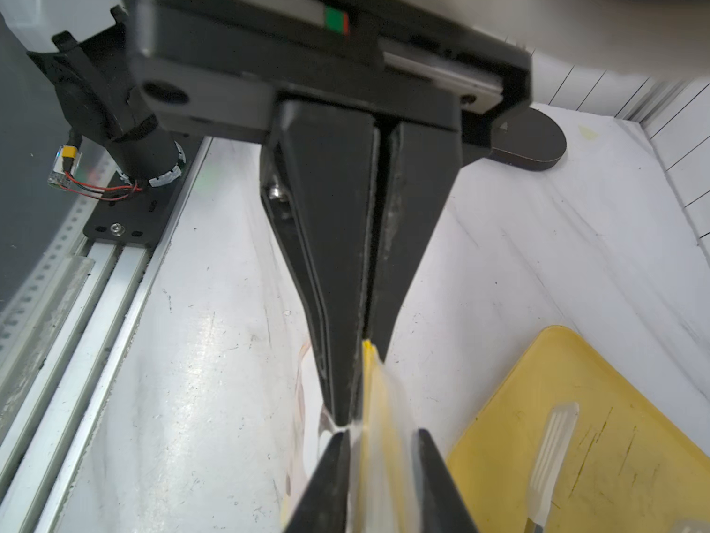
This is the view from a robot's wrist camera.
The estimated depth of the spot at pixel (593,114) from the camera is 55.5 cm.
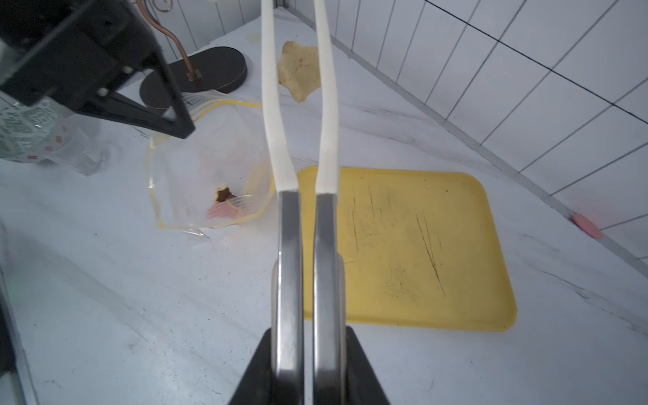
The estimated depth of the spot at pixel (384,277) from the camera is 35.0 cm.
